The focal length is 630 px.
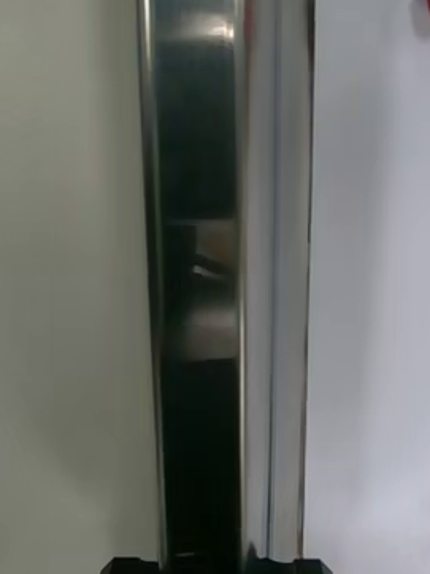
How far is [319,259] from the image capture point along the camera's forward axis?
4.03 inches

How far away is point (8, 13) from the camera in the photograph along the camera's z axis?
89 mm

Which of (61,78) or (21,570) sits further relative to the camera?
(21,570)

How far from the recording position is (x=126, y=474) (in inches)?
4.47

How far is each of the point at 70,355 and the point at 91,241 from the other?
0.067 feet

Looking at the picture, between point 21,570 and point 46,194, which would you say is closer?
point 46,194

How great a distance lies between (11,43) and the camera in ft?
0.297

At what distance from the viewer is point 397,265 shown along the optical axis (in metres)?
0.103

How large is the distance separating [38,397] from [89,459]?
0.015 metres

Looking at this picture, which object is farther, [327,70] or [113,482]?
[113,482]

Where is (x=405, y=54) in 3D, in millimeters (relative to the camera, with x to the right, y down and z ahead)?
(29, -35, 93)

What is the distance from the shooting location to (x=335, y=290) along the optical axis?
0.104 m

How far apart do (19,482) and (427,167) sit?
0.294ft

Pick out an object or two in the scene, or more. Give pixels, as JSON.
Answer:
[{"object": "metal tray", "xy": [208, 162]}]

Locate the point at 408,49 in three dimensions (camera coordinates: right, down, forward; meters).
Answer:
(0.029, -0.036, 0.092)

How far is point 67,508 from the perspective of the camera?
116 mm

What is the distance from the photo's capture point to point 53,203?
9.8 cm
